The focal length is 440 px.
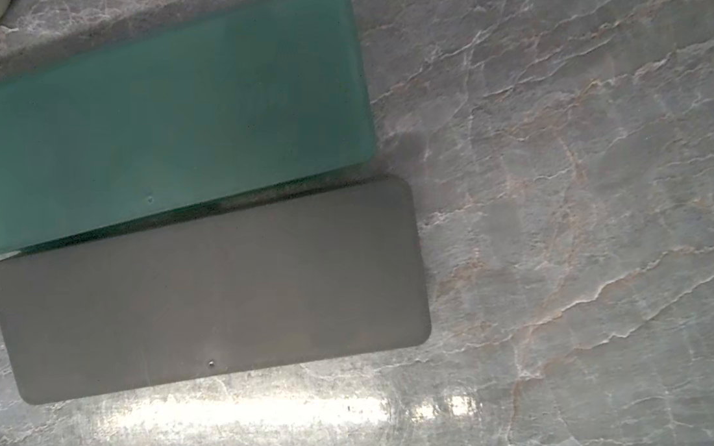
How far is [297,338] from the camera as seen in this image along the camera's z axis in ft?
0.596

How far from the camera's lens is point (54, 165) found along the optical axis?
16.6 cm

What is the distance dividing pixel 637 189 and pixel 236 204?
0.567ft

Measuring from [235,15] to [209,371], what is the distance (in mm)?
137

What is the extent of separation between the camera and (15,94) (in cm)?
16.2

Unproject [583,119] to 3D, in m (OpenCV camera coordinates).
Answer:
(0.093, -0.040, 0.210)

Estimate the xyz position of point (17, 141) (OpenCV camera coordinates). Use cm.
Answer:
(-14.3, -3.3, 16.4)

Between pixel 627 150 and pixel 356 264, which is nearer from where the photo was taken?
pixel 356 264

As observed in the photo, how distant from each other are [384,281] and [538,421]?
4.22 inches

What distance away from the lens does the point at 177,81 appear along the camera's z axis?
0.551 feet

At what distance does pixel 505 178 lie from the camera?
0.688ft

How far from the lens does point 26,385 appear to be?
174mm

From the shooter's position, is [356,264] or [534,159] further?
[534,159]

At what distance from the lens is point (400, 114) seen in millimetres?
204

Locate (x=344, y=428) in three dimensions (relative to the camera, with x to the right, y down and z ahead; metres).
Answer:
(-0.007, 0.096, 0.215)

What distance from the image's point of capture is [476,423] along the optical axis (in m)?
0.220

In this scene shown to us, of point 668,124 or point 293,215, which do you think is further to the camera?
point 668,124

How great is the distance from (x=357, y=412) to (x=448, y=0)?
0.179 m

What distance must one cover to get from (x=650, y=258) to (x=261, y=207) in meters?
0.172

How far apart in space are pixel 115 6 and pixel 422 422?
233mm

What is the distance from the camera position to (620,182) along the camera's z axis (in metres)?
0.214
